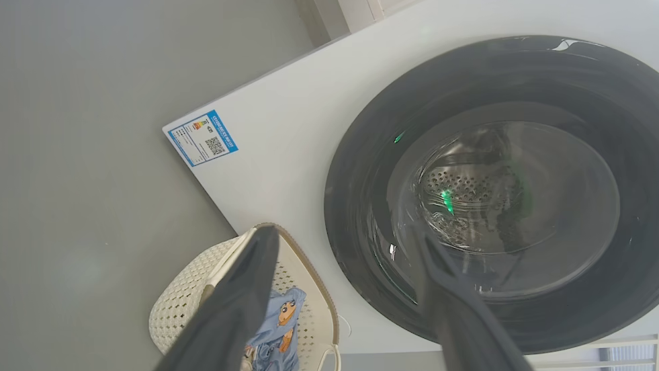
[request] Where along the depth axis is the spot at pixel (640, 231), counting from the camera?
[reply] 15.4 inches
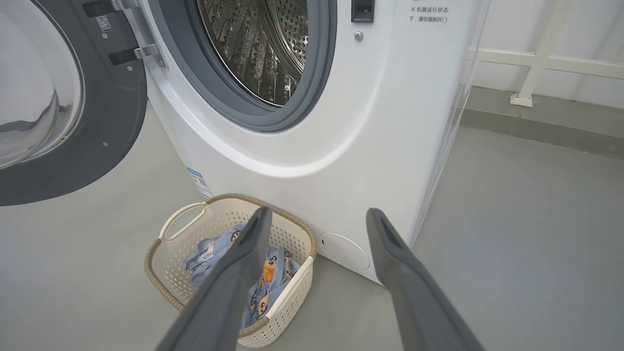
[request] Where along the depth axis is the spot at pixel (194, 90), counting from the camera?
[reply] 17.3 inches
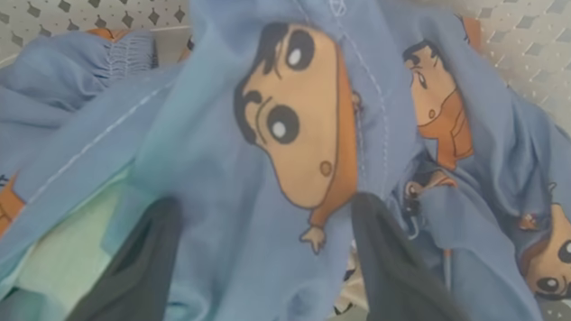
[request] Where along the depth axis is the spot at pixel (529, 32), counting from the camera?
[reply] 6.9 inches
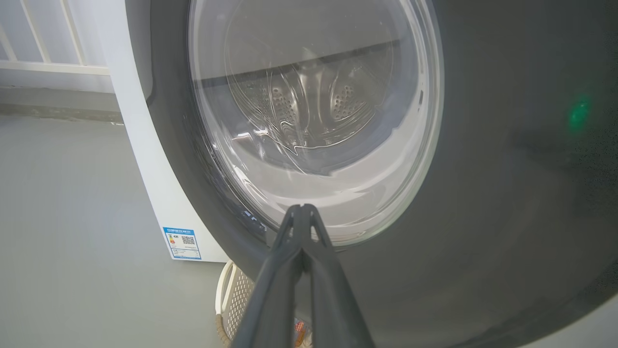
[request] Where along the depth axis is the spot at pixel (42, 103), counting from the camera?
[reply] 38.9 inches
